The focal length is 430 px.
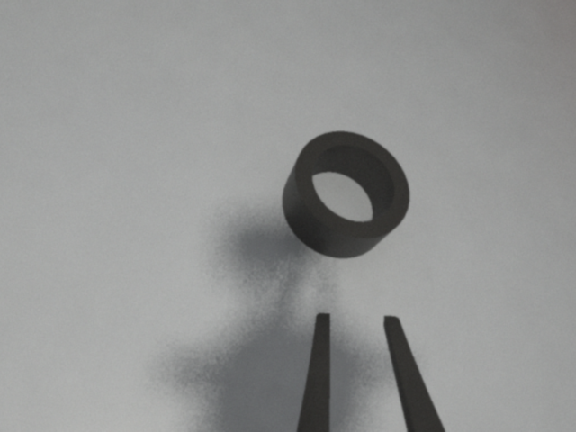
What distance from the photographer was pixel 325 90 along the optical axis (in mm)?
470

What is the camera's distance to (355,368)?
1.131 feet

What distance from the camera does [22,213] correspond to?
1.107 ft

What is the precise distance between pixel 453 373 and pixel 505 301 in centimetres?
9.9

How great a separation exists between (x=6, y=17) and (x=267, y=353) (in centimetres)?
38.6

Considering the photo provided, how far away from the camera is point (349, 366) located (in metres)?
0.344

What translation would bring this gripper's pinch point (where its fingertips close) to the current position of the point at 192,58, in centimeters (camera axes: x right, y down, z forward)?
(-11.9, -19.2, 31.3)

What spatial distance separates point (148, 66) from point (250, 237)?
202 millimetres

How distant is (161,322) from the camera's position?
12.84 inches

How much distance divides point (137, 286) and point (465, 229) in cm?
31.9

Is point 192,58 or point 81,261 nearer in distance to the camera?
point 81,261

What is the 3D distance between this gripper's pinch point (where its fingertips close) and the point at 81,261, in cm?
26.8

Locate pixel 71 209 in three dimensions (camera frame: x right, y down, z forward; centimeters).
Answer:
(-17.0, -0.5, 34.7)

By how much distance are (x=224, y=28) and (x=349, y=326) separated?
13.48 inches

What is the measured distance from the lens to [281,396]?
0.323 metres

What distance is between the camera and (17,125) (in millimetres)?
367

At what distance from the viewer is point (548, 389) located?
37.7 centimetres

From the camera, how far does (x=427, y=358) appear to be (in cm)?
36.3

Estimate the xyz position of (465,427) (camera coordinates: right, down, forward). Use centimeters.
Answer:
(14.7, 17.6, 34.4)

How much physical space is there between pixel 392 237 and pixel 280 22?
0.937 feet

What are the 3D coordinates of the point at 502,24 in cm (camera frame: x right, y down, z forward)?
(32.1, -28.6, 61.7)
